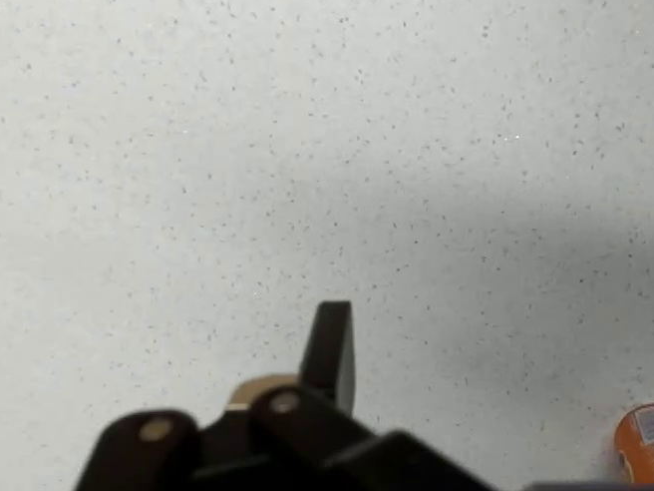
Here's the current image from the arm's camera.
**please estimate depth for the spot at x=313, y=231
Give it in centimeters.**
About 48.8 centimeters.

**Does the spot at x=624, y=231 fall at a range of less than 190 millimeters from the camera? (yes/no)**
No.

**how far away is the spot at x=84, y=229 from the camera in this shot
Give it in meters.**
About 0.524 meters.

